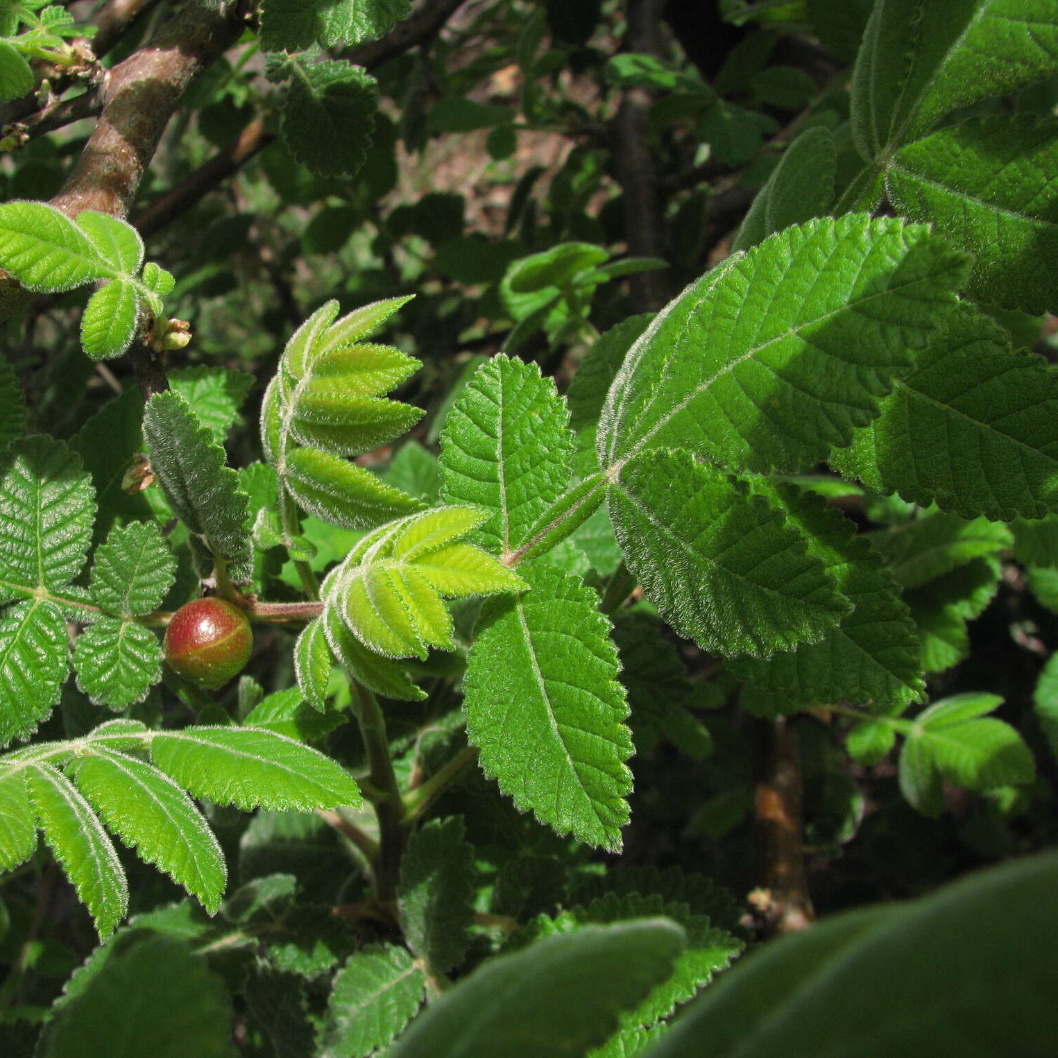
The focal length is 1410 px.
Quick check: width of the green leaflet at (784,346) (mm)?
18mm.
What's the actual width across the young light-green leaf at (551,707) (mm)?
14mm.
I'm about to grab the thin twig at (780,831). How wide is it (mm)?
7mm.
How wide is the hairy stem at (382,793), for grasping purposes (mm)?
3mm.
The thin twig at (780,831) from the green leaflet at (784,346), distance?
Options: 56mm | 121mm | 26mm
121mm
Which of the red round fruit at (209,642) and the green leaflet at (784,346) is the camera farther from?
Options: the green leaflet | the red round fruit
the red round fruit
